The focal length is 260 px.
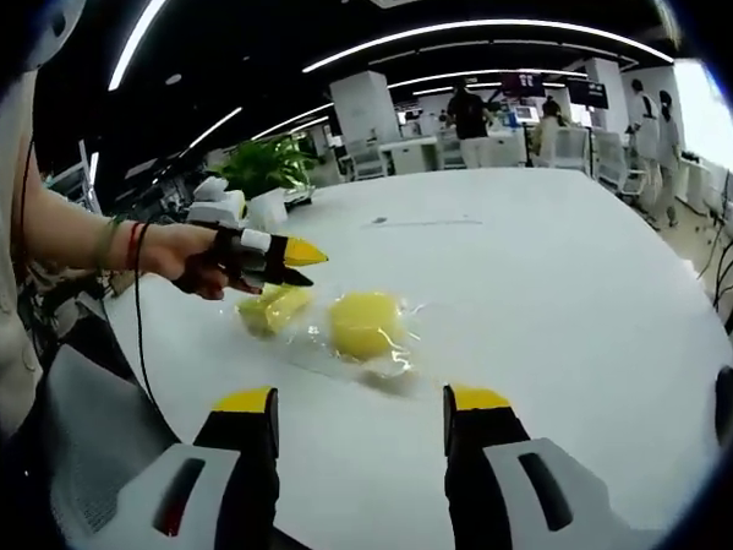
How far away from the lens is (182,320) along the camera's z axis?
455 mm

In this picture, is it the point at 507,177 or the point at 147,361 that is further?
the point at 507,177

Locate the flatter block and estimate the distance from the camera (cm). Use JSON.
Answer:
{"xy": [273, 311], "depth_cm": 34.8}

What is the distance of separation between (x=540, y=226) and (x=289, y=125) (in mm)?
6208

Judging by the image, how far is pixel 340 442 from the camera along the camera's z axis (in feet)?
0.62

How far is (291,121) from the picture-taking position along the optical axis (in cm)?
511.9

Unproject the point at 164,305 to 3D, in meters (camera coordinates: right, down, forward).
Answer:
(-0.564, 0.085, 0.559)

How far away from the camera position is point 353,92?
4.68 m

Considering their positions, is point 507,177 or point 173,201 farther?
point 173,201

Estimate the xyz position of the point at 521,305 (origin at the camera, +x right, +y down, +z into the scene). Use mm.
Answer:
(189, 37, 273)

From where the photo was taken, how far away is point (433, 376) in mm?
230

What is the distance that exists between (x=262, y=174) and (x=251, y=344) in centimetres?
62.9

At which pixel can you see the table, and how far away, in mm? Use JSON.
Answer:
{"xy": [556, 306], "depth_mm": 250}

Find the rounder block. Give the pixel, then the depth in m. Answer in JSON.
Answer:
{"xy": [364, 325], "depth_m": 0.265}

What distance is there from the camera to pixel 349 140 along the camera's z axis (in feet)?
17.15

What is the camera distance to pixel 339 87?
4671mm

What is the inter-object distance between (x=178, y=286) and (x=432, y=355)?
0.30 metres

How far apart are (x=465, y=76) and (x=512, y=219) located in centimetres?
630.1

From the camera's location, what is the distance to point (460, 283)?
0.34m
